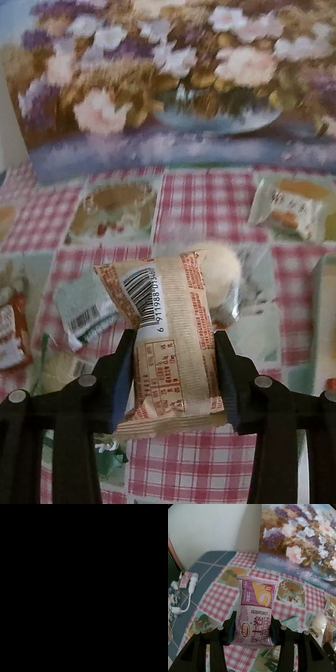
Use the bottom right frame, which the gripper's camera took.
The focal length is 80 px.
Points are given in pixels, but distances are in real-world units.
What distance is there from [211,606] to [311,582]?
16.73 inches

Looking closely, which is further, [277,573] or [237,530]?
[237,530]

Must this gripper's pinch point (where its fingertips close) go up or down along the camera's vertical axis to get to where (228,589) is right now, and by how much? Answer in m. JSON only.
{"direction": "up", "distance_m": 0.038}

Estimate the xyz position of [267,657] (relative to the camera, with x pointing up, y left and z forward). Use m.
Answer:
(-0.186, -0.044, 0.151)

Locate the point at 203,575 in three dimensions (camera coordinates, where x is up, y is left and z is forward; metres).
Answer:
(0.065, 0.246, 0.343)

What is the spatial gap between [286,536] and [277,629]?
11.75 inches

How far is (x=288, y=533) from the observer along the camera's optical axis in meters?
0.217

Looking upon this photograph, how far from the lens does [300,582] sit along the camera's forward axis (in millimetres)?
295

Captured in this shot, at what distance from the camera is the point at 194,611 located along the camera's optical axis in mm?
236

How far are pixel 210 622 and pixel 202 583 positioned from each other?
0.186m

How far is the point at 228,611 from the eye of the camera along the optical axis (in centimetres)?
23.7

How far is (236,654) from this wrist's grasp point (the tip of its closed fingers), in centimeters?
14.9

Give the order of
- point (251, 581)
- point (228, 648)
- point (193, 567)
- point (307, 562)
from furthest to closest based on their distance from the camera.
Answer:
point (193, 567), point (307, 562), point (228, 648), point (251, 581)

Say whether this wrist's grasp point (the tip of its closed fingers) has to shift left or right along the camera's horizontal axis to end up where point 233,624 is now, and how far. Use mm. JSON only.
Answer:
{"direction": "left", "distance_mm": 19}

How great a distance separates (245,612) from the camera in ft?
0.281

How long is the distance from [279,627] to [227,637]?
0.056 metres

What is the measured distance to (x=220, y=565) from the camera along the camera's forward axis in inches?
14.85

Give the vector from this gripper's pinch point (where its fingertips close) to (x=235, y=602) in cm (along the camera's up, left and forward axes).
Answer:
(-0.5, 5.3, 12.7)

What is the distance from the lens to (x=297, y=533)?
202 millimetres

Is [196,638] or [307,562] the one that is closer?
[196,638]

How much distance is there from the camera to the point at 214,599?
0.263 metres

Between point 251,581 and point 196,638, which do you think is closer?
point 196,638

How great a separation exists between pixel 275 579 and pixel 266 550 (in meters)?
0.125

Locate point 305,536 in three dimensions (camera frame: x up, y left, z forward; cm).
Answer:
(19.1, -19.3, 19.4)

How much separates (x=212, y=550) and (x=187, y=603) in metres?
0.436

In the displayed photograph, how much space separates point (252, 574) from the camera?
1.069 ft

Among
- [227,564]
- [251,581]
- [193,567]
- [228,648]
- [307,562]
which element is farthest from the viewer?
[193,567]
